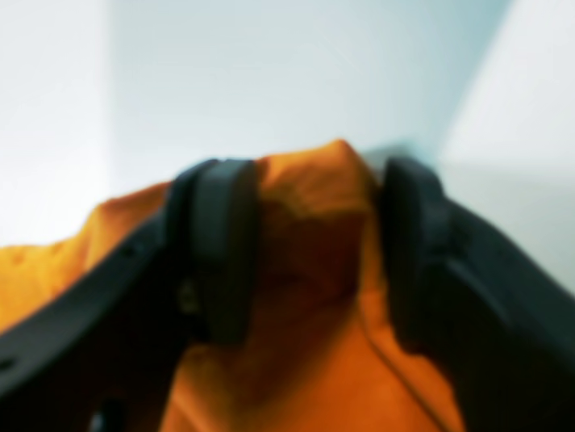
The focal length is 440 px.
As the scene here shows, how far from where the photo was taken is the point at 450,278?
0.076 meters

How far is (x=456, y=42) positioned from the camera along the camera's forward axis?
0.394 feet

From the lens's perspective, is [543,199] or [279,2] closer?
[543,199]

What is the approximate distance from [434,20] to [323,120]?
0.139 feet

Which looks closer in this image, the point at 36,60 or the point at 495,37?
the point at 495,37

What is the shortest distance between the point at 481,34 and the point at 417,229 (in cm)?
6.8

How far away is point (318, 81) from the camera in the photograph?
0.458 feet

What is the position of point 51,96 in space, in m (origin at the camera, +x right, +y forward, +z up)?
(-0.106, 0.205, 0.054)

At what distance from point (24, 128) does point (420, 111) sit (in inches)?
7.21

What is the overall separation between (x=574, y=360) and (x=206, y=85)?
0.143m

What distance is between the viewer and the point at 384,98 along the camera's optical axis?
129 millimetres

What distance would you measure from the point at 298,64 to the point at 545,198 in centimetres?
8.4

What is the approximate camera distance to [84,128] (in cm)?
19.2

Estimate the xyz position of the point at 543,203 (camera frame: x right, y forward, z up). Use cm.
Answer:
(6.4, 10.6, 0.3)

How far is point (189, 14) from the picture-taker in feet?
0.554

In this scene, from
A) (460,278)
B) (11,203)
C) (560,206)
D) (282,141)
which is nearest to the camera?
(460,278)

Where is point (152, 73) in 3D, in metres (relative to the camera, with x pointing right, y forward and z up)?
(-0.052, 0.176, 0.055)

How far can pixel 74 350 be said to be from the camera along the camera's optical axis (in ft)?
0.209

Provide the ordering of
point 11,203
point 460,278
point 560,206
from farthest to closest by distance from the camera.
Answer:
point 11,203
point 560,206
point 460,278

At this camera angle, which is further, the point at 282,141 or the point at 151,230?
the point at 282,141

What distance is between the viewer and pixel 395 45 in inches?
5.05

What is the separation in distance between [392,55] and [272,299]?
79 mm

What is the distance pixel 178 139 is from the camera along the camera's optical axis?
0.545 feet
